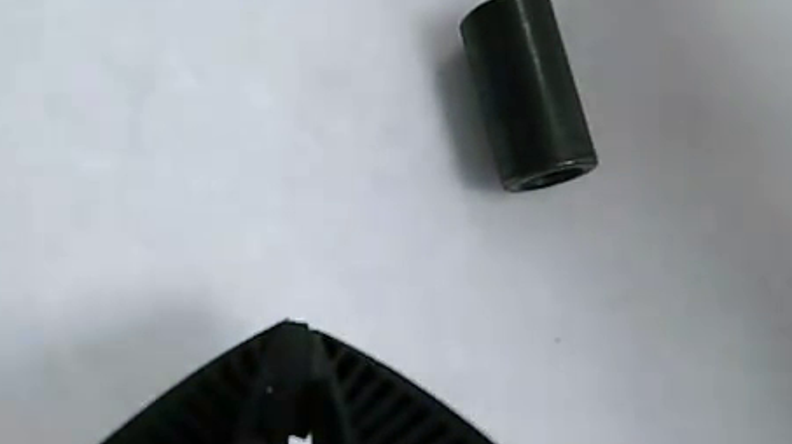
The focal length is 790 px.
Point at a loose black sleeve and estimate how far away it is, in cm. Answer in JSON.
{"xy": [527, 91], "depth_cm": 14.4}
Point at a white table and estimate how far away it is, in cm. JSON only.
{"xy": [56, 76], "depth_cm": 16.5}
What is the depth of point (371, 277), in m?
0.154
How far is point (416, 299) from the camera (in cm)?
15.2
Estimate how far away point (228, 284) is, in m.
0.155
